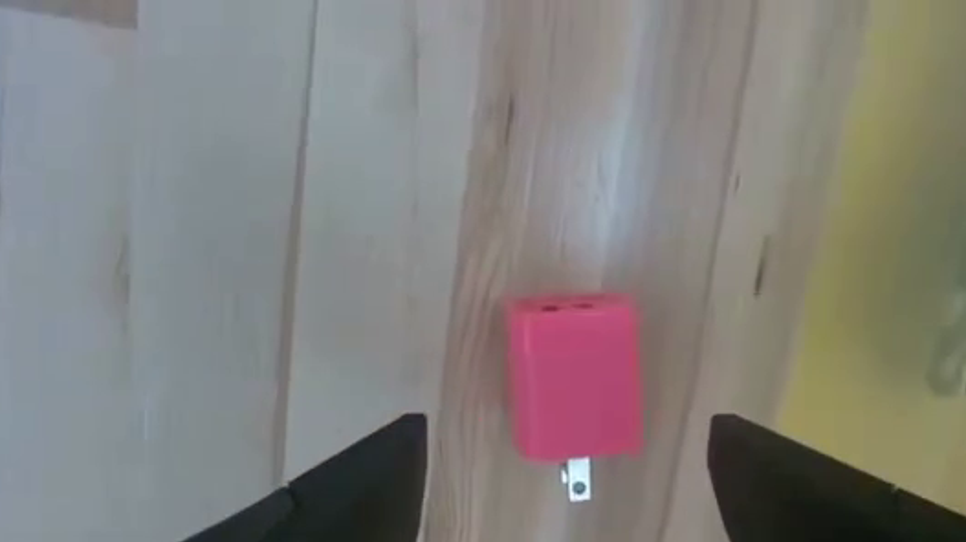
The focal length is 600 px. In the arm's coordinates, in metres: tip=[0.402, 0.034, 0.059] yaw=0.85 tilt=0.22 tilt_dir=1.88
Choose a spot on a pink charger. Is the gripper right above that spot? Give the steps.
Pink charger: pixel (576, 378)
Where the gripper would land: (539, 382)
Error right in the picture ≈ 0.009 m
Error up in the picture ≈ 0.001 m
Picture right, in the arm's axes = (cos(yaw), sin(yaw)) = (cos(0.85), sin(0.85)) = (0.660, 0.751)
Picture up, in the arm's axes = (-sin(yaw), cos(yaw)) = (-0.751, 0.660)
Move = error right × picture right + error up × picture up = 0.009 × (0.660, 0.751) + 0.001 × (-0.751, 0.660) = (0.005, 0.007) m
Target = tip + move = (0.402, 0.034) + (0.005, 0.007) = (0.407, 0.041) m
Distance to move = √(0.005² + 0.007²) = 0.009 m
Lined up (within 0.02 m)? 0.009 < 0.02, so yes
